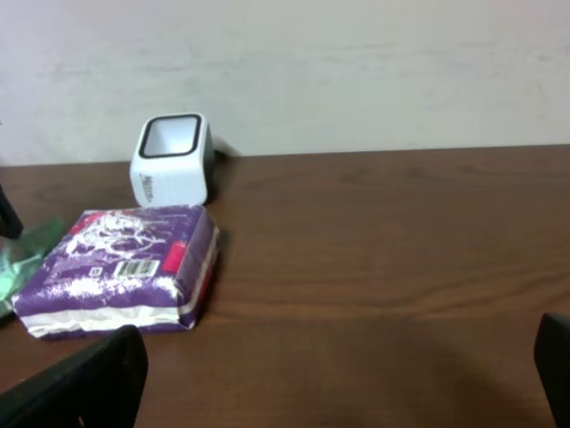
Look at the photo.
**How far does the TCP still need to travel forward to reach the level of the purple packet @ column 123, row 273, in cm?**
17.8 cm

**What direction, left or right, puts the gripper in line with the purple packet @ column 123, row 273?**
left

**How far is the mint-green packet @ column 12, row 269 from the end effector fingertips, in cm?**
35.4 cm

